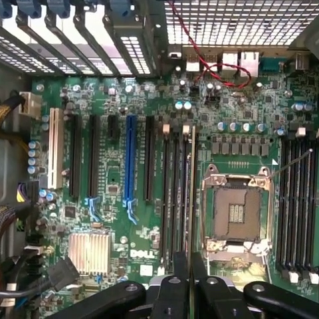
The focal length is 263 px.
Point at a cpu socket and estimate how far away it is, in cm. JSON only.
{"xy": [235, 212], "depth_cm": 28.0}
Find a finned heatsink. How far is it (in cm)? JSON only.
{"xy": [89, 252], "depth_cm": 28.3}
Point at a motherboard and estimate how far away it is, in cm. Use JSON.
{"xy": [108, 200], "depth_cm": 29.0}
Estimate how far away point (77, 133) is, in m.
0.284
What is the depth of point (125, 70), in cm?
26.9
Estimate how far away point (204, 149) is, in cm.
28.3
